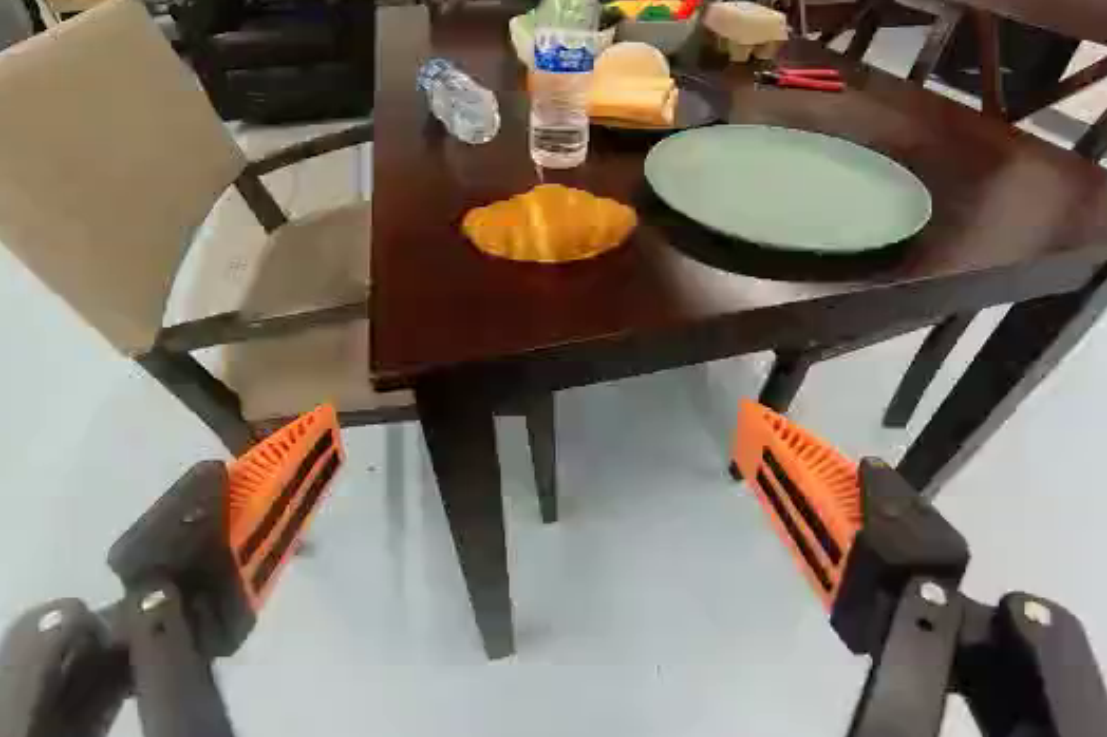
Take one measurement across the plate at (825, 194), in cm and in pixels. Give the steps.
Physical span ≈ 25.2 cm
Opposite edges: (645, 172), (930, 208)
Span in pixels = √((930 - 645)² + (208 - 172)²) = 287 px
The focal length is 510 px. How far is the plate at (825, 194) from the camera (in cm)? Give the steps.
Distance = focal length × physical span / span in pixels = 510 × 25.2 / 287 = 44.8 cm
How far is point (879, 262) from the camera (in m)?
0.406
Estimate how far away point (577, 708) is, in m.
0.751
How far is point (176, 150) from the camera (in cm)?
65.6
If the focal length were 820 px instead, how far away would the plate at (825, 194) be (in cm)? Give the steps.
Distance = focal length × physical span / span in pixels = 820 × 25.2 / 287 = 72.0 cm
